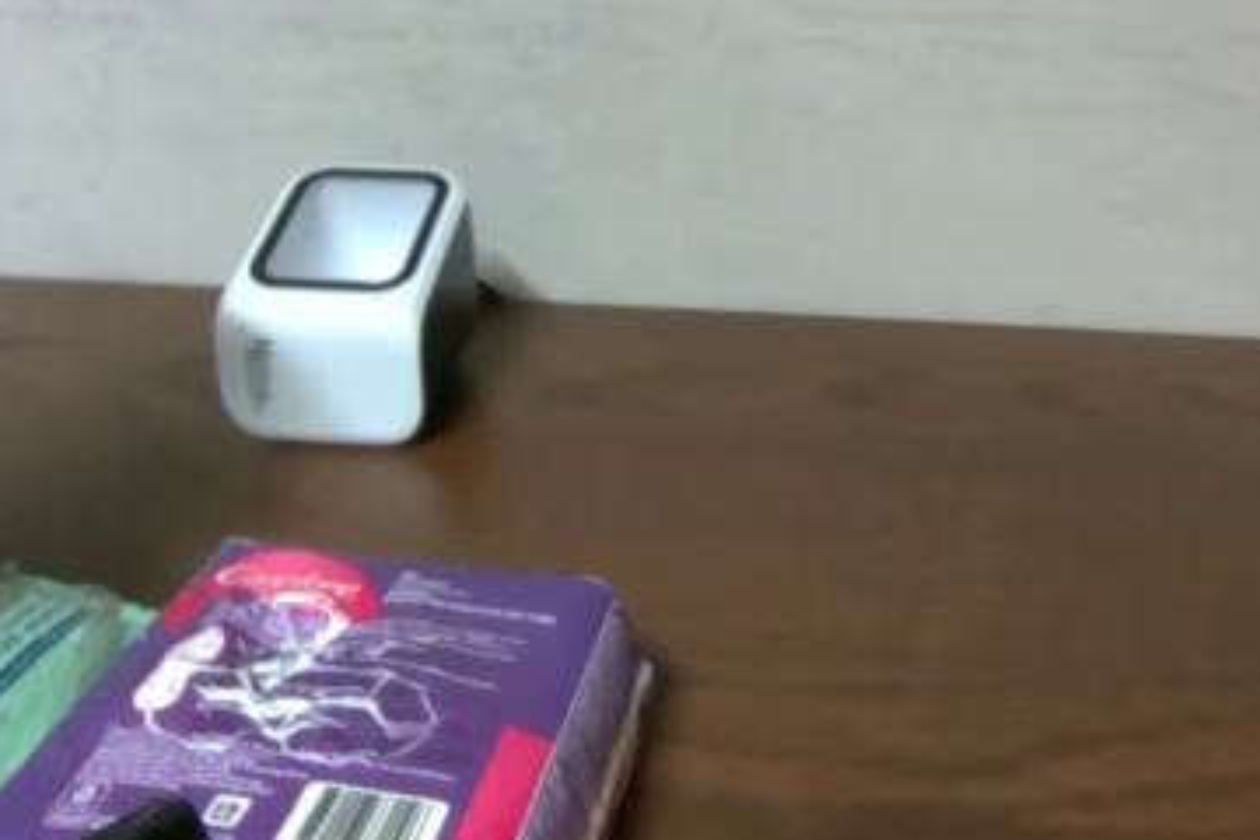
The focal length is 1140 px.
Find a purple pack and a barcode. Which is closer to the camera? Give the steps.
Purple pack: pixel (379, 708), depth ~ 26.2 cm
Barcode: pixel (355, 824), depth ~ 23.4 cm
Depths: 23.4 < 26.2
Closer to the camera: barcode
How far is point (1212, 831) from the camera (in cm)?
30.7
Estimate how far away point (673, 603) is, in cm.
39.3
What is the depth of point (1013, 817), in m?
0.312
